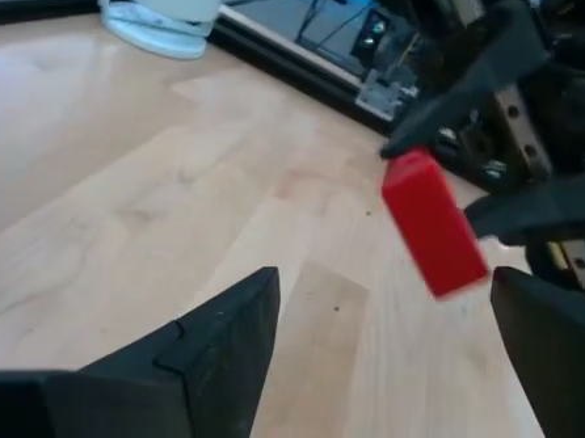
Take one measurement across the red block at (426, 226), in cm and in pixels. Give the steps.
Physical span ≈ 1.5 cm
Edge pixels: (403, 238), (459, 210)
Span in the image = √((459 - 403)² + (238 - 210)²) = 63 px
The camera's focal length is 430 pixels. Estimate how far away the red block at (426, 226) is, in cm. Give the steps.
Distance = focal length × physical span / span in the image = 430 × 1.5 / 63 = 10.2 cm
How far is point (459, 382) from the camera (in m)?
0.26
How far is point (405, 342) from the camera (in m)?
0.27
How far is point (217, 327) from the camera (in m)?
0.07
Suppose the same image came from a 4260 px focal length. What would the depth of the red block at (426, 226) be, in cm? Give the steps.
Distance = focal length × physical span / span in the image = 4260 × 1.5 / 63 = 101.4 cm
